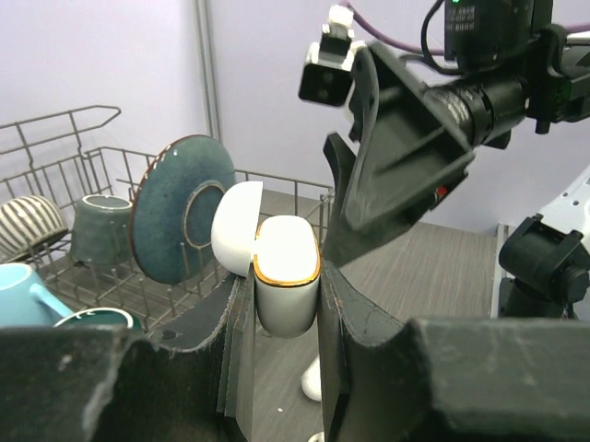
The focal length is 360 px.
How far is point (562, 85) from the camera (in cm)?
26.1
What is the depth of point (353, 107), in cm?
27.4
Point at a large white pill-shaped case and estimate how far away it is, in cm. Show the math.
Position in the image: (281, 248)
Endpoints: (228, 190), (315, 316)
Size in the image = √((315 - 228)² + (316 - 190)²) = 153 px
Actual size ≈ 5.6 cm
Distance from the camera = focal length · actual size / size in the image = 360 · 5.6 / 153 = 13.2 cm
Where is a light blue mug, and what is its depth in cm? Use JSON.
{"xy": [28, 304], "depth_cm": 36.1}
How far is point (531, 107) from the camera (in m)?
0.28
